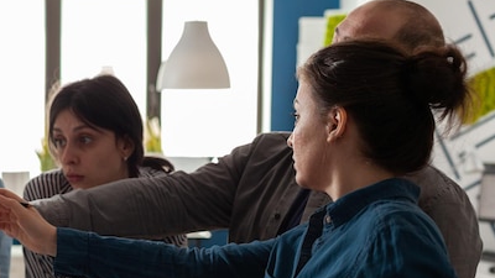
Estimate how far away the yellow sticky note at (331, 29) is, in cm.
531.6
